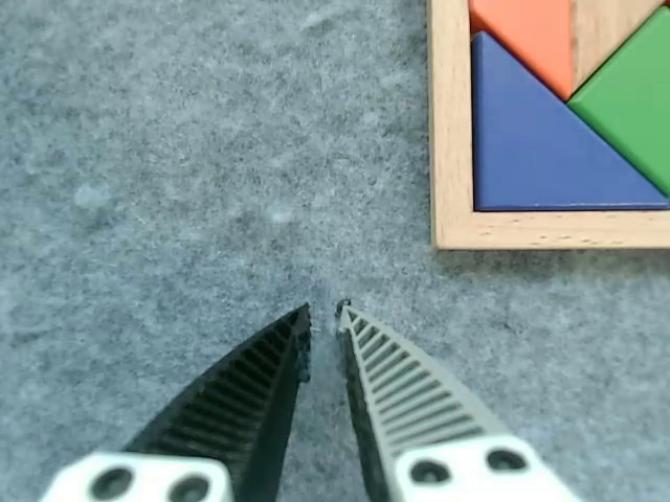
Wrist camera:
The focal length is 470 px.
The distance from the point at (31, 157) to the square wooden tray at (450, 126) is 118 mm.
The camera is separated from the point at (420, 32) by 131 mm.
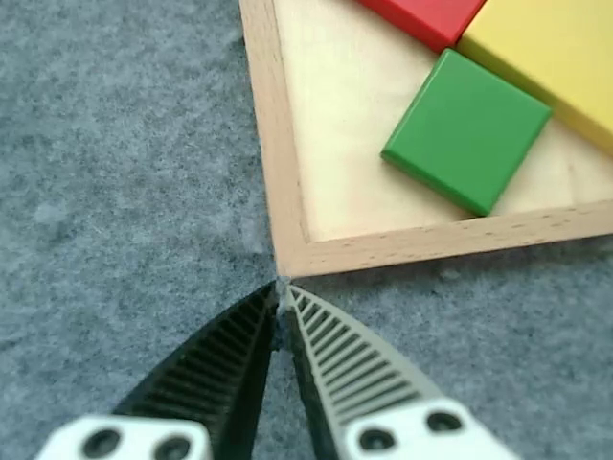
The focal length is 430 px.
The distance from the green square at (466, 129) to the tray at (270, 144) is 56 mm.
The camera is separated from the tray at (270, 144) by 129 mm.
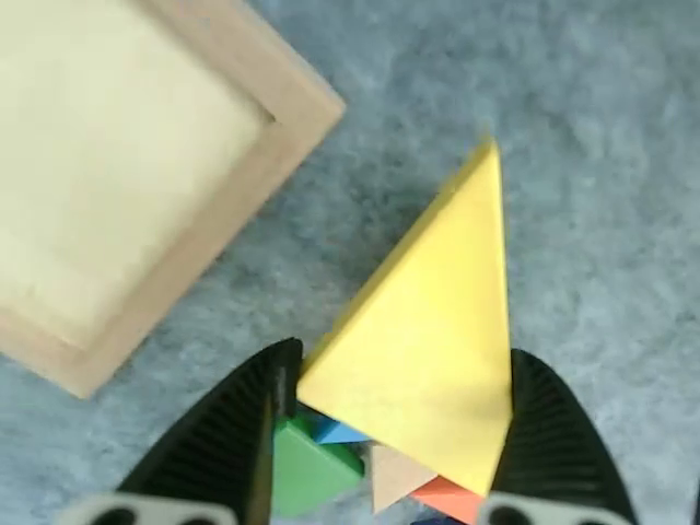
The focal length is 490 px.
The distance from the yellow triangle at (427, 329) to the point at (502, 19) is 63 mm.
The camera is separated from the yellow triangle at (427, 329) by 103 mm.
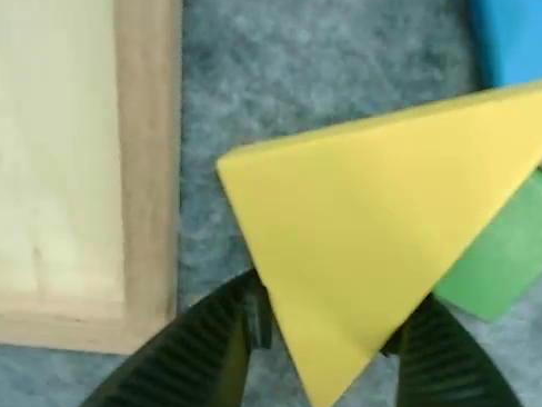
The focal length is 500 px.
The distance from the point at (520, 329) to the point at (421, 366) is 42 mm.
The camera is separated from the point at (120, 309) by 116 mm.
